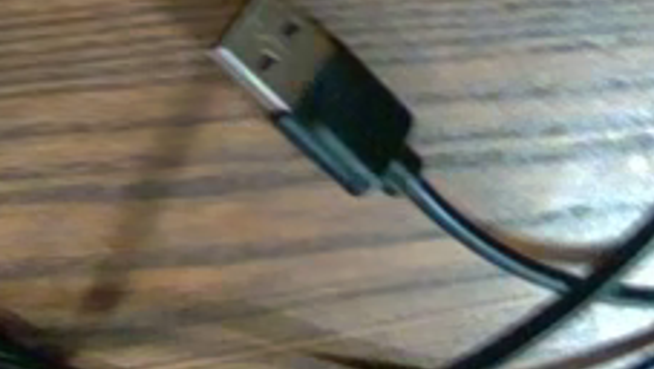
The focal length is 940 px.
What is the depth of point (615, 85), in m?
0.144
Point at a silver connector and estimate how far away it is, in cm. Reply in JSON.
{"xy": [272, 50], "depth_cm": 13.0}
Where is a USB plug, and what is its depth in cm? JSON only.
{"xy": [335, 110], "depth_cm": 12.7}
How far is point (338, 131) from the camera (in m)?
0.127
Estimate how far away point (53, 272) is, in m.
0.134
